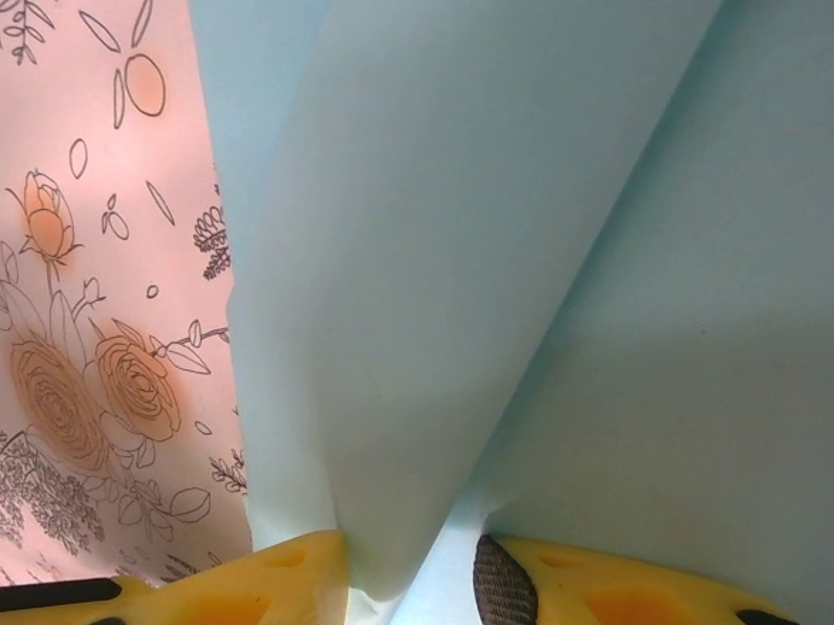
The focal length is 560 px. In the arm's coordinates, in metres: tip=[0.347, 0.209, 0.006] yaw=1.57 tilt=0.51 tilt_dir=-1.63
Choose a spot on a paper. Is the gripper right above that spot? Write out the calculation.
Paper: at (103, 453)
Going straight down, the gripper lands at: (430, 549)
Gap right in the picture ≈ -0.098 m
Gap up in the picture ≈ -0.013 m, after correcting for the viewing angle (in raw pixels, the point is above the landing spot)
Picture right, in the arm's axes = (cos(yaw), sin(yaw)) = (cos(1.57), sin(1.57)) = (0.001, 1.000)
Picture up, in the arm's axes = (-sin(yaw), cos(yaw)) = (-1.000, 0.001)
Move = gap right × picture right + gap up × picture up = -0.098 × (0.001, 1.000) + (-0.013) × (-1.000, 0.001) = (0.013, -0.098) m
New position = tip + move = (0.347, 0.209) + (0.013, -0.098) = (0.360, 0.111) m
Distance to move = √(0.013² + (-0.098)²) = 0.099 m
Lined up (within 0.02 m)? 0.099 ≥ 0.02, so no
